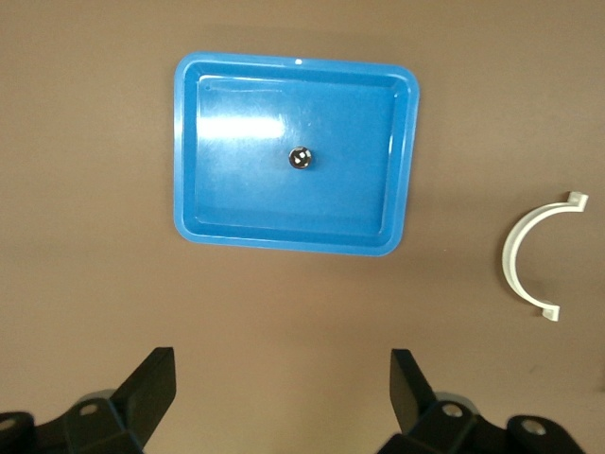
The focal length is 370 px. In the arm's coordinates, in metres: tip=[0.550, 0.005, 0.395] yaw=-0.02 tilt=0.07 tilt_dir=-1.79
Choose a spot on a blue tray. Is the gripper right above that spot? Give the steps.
Blue tray: at (249, 191)
Going straight down, the gripper lands at: (302, 229)
Error right in the picture ≈ -0.078 m
Error up in the picture ≈ 0.059 m
Picture right, in the arm's axes = (cos(yaw), sin(yaw)) = (cos(-0.02), sin(-0.02)) = (1.000, -0.020)
Picture up, in the arm's axes = (-sin(yaw), cos(yaw)) = (0.020, 1.000)
Move = error right × picture right + error up × picture up = -0.078 × (1.000, -0.020) + 0.059 × (0.020, 1.000) = (-0.077, 0.061) m
Goal = tip + move = (0.550, 0.005) + (-0.077, 0.061) = (0.473, 0.066) m
Length of the move = √((-0.077)² + 0.061²) = 0.098 m
Lined up (within 0.02 m)? 0.098 ≥ 0.02, so no
